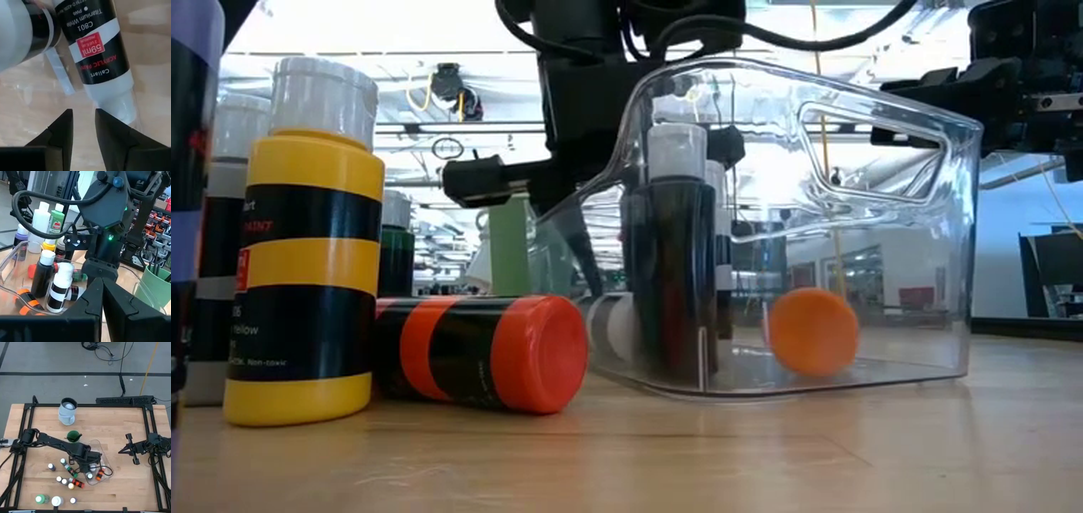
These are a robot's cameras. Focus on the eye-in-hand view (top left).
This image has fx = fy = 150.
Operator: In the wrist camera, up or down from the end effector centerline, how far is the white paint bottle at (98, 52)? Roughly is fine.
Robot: up 4 centimetres
